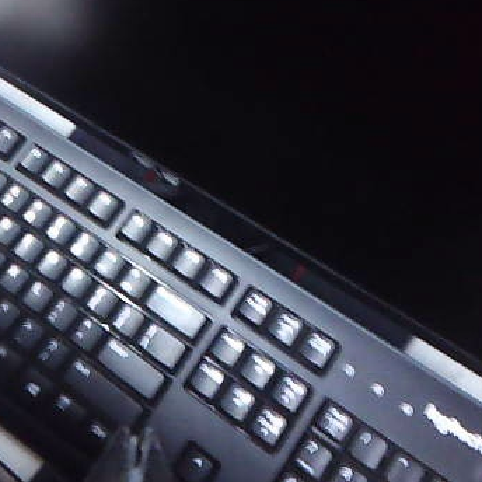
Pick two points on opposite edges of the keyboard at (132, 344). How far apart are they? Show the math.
Real size ≈ 15.1 cm
Endpoints: (57, 467), (206, 227)
Size in pixels = sqrt((206 - 57)^2 + (467 - 227)^2) = 282 px
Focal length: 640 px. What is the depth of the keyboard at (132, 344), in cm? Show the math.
Depth = focal length * real size / size in pixels = 640 * 15.1 / 282 = 34.3 cm
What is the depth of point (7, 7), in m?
0.270
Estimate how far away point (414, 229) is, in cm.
20.2
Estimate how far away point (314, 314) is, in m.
0.340
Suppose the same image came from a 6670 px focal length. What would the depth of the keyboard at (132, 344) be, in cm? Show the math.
Depth = focal length * real size / size in pixels = 6670 * 15.1 / 282 = 357.2 cm
